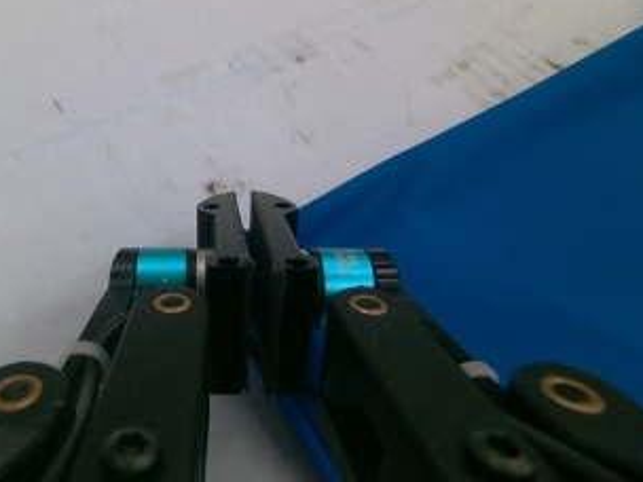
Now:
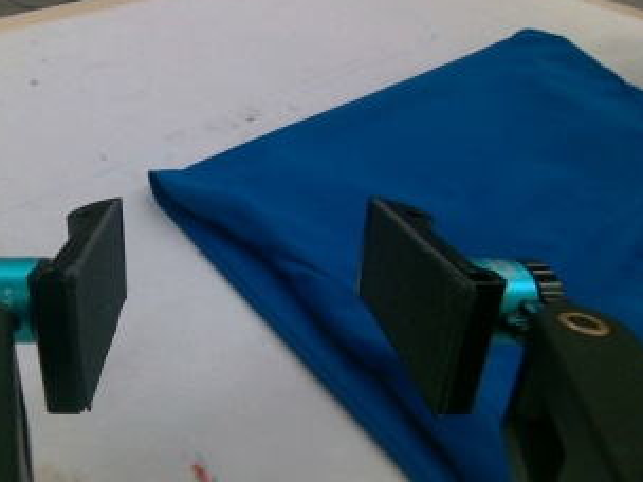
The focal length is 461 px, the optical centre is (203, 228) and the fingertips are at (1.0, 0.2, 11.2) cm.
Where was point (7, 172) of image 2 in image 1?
out of view
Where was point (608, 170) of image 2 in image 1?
out of view
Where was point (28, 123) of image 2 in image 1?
out of view
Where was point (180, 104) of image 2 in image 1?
[192, 18]
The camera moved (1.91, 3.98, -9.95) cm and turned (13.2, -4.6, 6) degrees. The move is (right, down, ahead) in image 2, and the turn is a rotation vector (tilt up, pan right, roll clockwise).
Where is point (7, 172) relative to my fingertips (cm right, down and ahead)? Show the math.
In image 1: out of view, so can't triangulate
Estimated depth ≈ 24.6 cm
Right of the camera = (x - centre x) * depth / focal length = (7 - 203) * 24.6 / 461 = -10.5 cm
Down from the camera = (y - centre y) * depth / focal length = (172 - 228) * 24.6 / 461 = -3.0 cm
From the fingertips = (right, down, depth) - fingertips = (-10.5, -3.0, 24.6) - (1.0, 0.2, 11.2) = (-11.5, -3.2, 13.4) cm
If I closed now, would that point be between the fingertips? no
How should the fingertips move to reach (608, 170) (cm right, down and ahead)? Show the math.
In image 1: out of view, so can't triangulate
Estimated depth ≈ 26.0 cm
Right of the camera ≈ 23.1 cm
Down from the camera ≈ -3.3 cm
From the fingertips = (right, down, depth) - fingertips = (23.1, -3.3, 26.0) - (1.0, 0.2, 11.2) = (22.1, -3.5, 14.8) cm
If I closed now, would that point be between the fingertips? no
